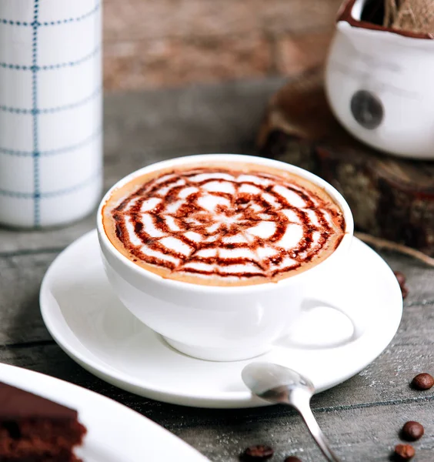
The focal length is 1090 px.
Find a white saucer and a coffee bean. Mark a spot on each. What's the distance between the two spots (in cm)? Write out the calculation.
White saucer: pixel (197, 379), depth ~ 43.9 cm
Coffee bean: pixel (257, 453), depth ~ 42.0 cm
Offset in the image plane ~ 3.5 cm
Depth offset = 43.9 - 42.0 = 1.9 cm
Straight-line distance = sqrt(offset in the image plane**2 + depth offset**2) = sqrt(3.5**2 + 1.9**2) = 4.0 cm
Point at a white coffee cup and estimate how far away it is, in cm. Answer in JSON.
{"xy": [212, 304], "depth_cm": 41.8}
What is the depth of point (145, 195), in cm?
47.5
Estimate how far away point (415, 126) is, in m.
0.562
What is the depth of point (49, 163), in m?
0.563
